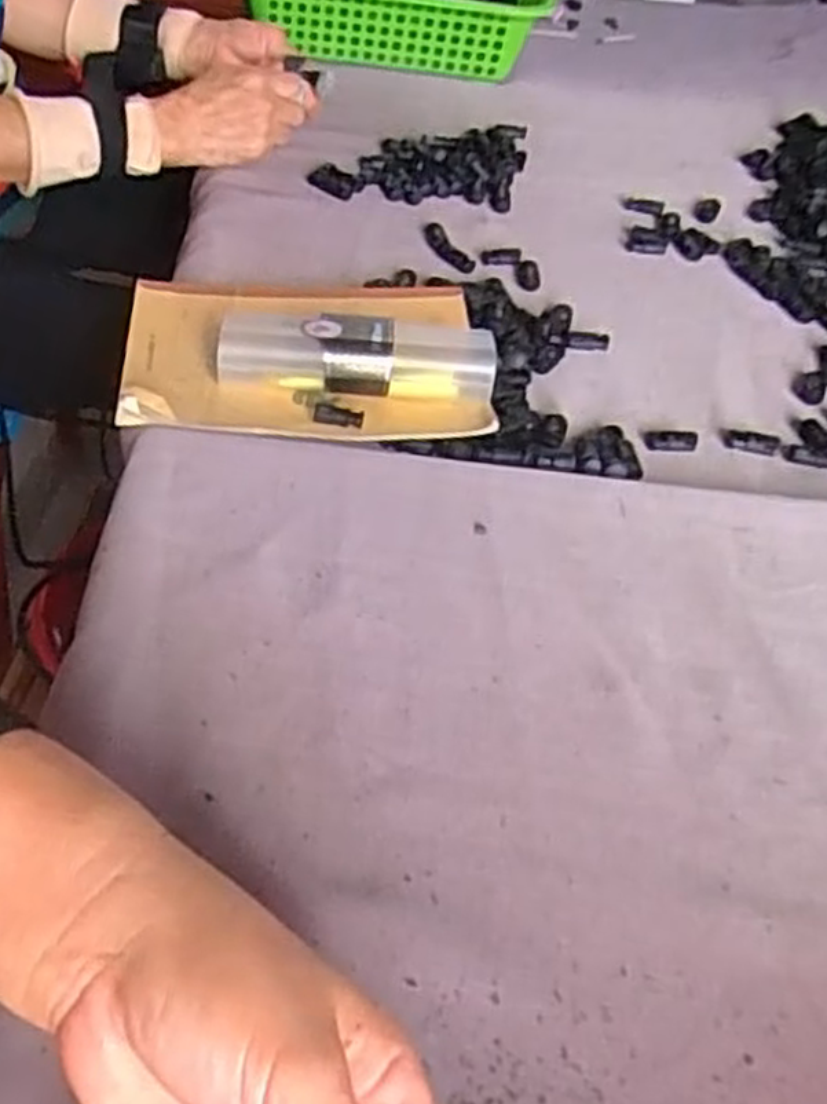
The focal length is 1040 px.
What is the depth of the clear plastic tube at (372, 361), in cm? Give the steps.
Edge pixels: (216, 343), (497, 367)
Physical size ≈ 16.3 cm
Size in pixels = √((497 − 216)² + (367 − 343)²) = 282 px
Depth = focal length × physical size / size in pixels = 1040 × 16.3 / 282 = 60.1 cm
